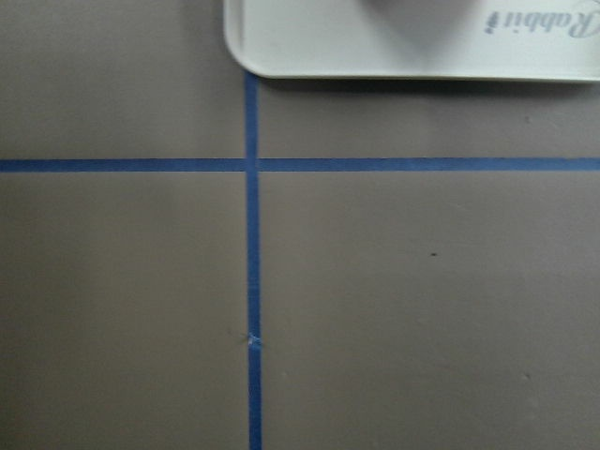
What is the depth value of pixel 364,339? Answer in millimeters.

Roughly 334mm.

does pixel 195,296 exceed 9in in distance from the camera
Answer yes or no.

Yes.

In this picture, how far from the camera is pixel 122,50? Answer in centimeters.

Roughly 33.1cm.

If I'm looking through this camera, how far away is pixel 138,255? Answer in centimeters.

Roughly 33.7cm.

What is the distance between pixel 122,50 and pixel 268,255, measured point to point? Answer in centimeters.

Roughly 19.2cm.

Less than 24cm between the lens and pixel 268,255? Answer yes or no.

No.

